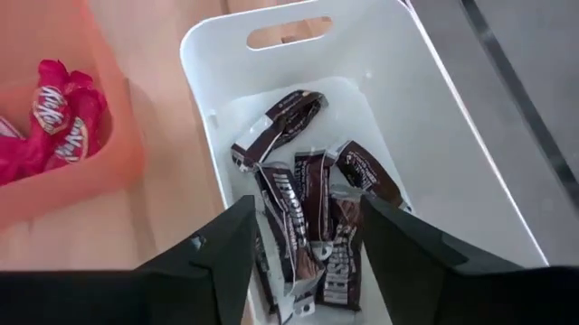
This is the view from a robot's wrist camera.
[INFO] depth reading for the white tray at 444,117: 17 cm
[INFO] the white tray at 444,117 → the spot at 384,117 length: 6 cm
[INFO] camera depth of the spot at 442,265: 6 cm
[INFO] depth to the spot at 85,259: 19 cm
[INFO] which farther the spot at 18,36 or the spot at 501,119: The spot at 501,119
